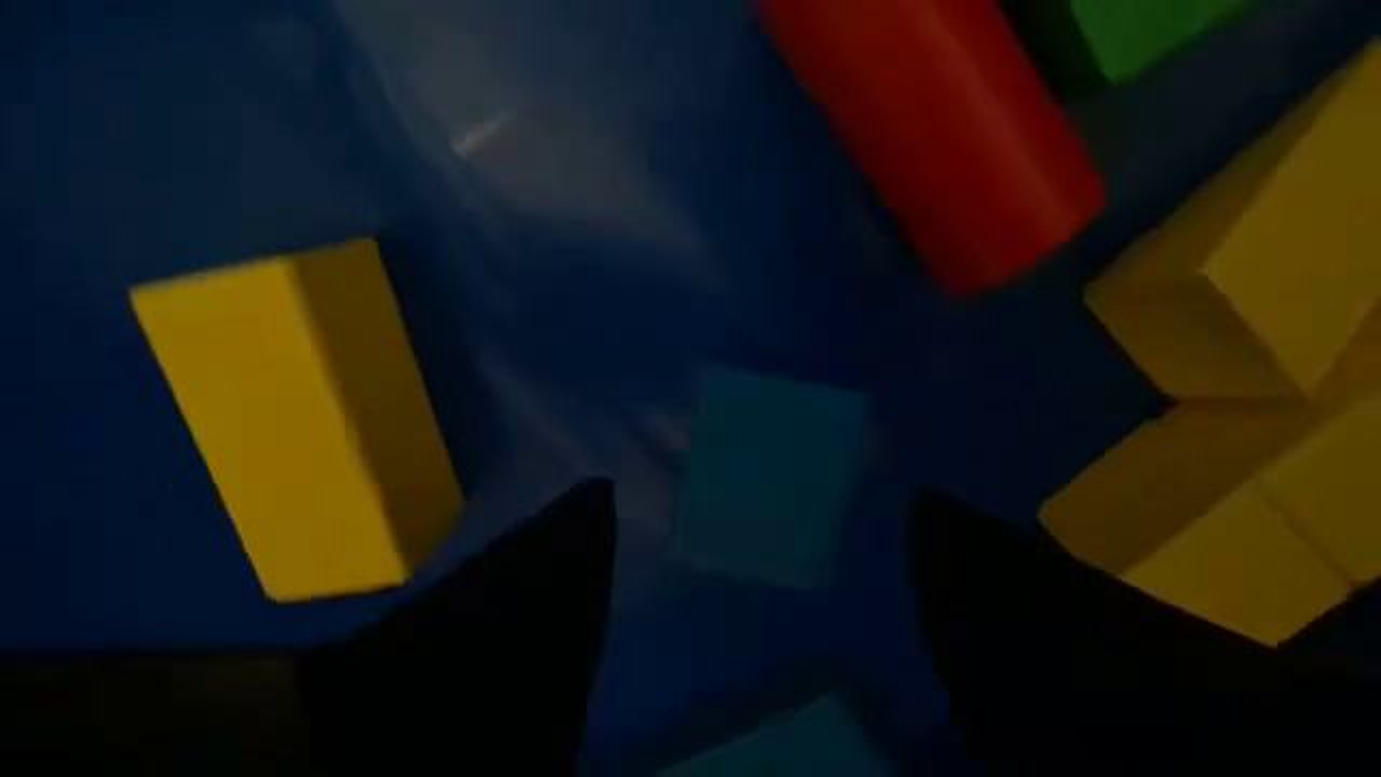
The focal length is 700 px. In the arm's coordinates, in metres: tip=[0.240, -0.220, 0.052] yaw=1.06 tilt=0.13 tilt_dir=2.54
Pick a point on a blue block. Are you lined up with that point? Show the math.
Blue block: pixel (767, 473)
Where the gripper would land: (751, 449)
Offset right in the image ≈ 0.003 m
Offset up in the image ≈ -0.005 m
Image right, in the arm's axes = (cos(yaw), sin(yaw)) = (cos(1.06), sin(1.06)) = (0.489, 0.872)
Image up, in the arm's axes = (-sin(yaw), cos(yaw)) = (-0.872, 0.489)
Move = offset right · image right + offset up · image up = 0.003 · (0.489, 0.872) + (-0.005) · (-0.872, 0.489) = (0.006, 0.000) m
New position = tip + move = (0.240, -0.220) + (0.006, 0.000) = (0.246, -0.220) m
Distance to move = √(0.006² + 0.000²) = 0.006 m
Lined up (within 0.02 m)? 0.006 < 0.02, so yes
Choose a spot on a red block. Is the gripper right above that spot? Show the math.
Red block: pixel (939, 130)
Where the gripper would land: (751, 449)
Offset right in the image ≈ 0.026 m
Offset up in the image ≈ 0.057 m
Image right, in the arm's axes = (cos(yaw), sin(yaw)) = (cos(1.06), sin(1.06)) = (0.489, 0.872)
Image up, in the arm's axes = (-sin(yaw), cos(yaw)) = (-0.872, 0.489)
Move = offset right · image right + offset up · image up = 0.026 · (0.489, 0.872) + 0.057 · (-0.872, 0.489) = (-0.037, 0.051) m
New position = tip + move = (0.240, -0.220) + (-0.037, 0.051) = (0.203, -0.169) m
Distance to move = √((-0.037)² + 0.051²) = 0.063 m
Lined up (within 0.02 m)? 0.063 ≥ 0.02, so no
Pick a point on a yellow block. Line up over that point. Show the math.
Yellow block: pixel (303, 411)
Where the gripper would land: (751, 449)
Offset right in the image ≈ -0.080 m
Offset up in the image ≈ 0.011 m
Image right, in the arm's axes = (cos(yaw), sin(yaw)) = (cos(1.06), sin(1.06)) = (0.489, 0.872)
Image up, in the arm's axes = (-sin(yaw), cos(yaw)) = (-0.872, 0.489)
Move = offset right · image right + offset up · image up = -0.080 · (0.489, 0.872) + 0.011 · (-0.872, 0.489) = (-0.049, -0.064) m
New position = tip + move = (0.240, -0.220) + (-0.049, -0.064) = (0.191, -0.284) m
Distance to move = √((-0.049)² + (-0.064)²) = 0.081 m
Lined up before moving (within 0.02 m)? 0.081 ≥ 0.02, so no
